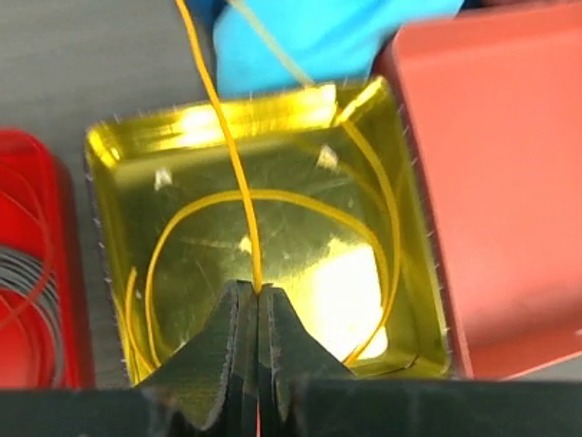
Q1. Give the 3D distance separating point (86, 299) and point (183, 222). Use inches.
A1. 2.8 inches

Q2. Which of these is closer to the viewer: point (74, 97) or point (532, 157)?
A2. point (74, 97)

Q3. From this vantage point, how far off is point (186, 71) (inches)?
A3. 13.6 inches

